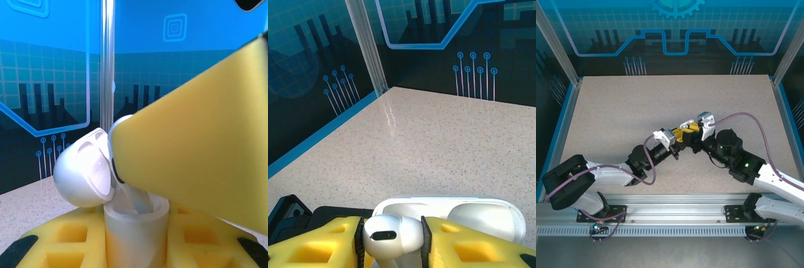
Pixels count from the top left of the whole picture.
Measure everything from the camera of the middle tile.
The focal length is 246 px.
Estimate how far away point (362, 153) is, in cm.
62.9
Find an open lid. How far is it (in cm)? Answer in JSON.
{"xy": [482, 217], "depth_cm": 9.2}
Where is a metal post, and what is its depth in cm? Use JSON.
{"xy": [366, 42], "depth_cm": 84.7}
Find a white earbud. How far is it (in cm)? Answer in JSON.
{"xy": [388, 234], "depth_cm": 7.9}
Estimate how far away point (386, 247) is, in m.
0.079
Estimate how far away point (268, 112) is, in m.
0.691
